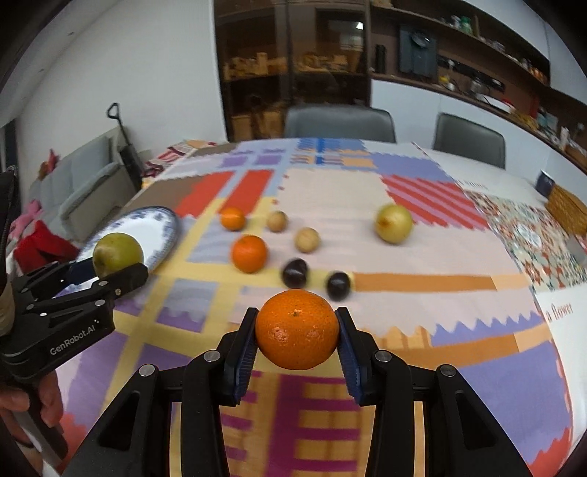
Verify: width of the orange near (296, 325) > 0.9 in?
=> yes
Estimate the camera's range to the plate near (153, 227). In inches, please.
=> It's roughly 12.1 in from the lens.
Which is closer: the green fruit near (117, 250), the orange near (296, 325)?
=> The orange, by the look of it.
